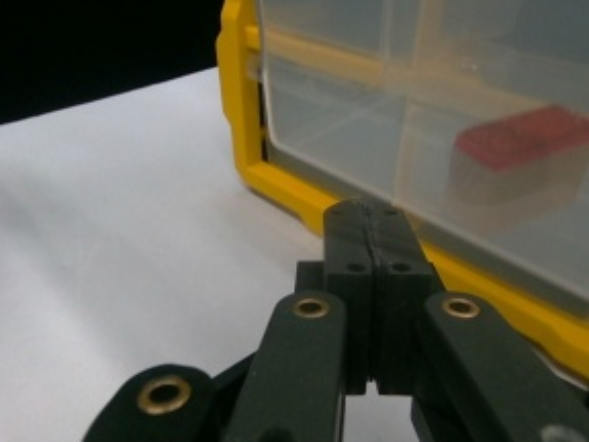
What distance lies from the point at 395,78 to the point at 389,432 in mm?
164

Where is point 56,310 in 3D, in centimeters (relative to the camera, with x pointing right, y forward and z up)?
(-12.8, 24.8, -4.8)

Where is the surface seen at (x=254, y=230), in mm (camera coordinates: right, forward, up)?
(-26, 306, -6)

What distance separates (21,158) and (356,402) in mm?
347

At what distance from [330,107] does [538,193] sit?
0.122 meters

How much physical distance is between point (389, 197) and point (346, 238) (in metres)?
0.163

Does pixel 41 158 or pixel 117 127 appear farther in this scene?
pixel 117 127

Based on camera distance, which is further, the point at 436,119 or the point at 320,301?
the point at 436,119

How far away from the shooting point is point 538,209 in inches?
7.55

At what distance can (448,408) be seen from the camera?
6.8 centimetres

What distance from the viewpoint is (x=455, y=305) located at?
75 millimetres

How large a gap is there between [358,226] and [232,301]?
0.157 m

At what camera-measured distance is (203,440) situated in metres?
0.055

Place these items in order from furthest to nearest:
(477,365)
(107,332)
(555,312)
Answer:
(107,332), (555,312), (477,365)

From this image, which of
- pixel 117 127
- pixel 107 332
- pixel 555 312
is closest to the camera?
pixel 555 312

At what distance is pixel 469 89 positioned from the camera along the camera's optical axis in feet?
0.629

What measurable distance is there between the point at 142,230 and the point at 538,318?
24.5cm

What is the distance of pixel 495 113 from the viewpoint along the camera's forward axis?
187mm

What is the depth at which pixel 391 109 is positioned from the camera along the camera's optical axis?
226 millimetres

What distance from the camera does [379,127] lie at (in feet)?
0.778

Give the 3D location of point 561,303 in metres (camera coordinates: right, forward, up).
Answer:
(0.127, 0.202, -0.039)

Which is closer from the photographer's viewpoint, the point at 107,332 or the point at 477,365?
the point at 477,365

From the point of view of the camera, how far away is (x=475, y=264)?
22.9cm
